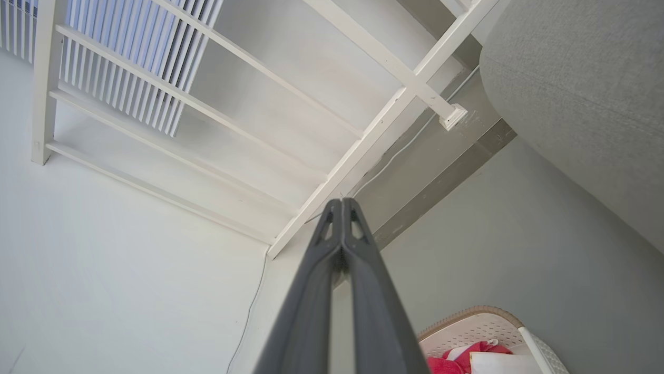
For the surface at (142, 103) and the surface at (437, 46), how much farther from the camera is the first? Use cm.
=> 16.2 centimeters
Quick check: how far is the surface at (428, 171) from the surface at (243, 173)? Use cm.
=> 72.5 centimeters
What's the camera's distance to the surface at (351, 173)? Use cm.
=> 110.5 centimeters
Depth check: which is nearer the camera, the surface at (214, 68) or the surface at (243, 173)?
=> the surface at (214, 68)
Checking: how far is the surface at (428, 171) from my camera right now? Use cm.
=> 73.6 centimeters
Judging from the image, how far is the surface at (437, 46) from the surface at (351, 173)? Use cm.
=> 58.0 centimeters
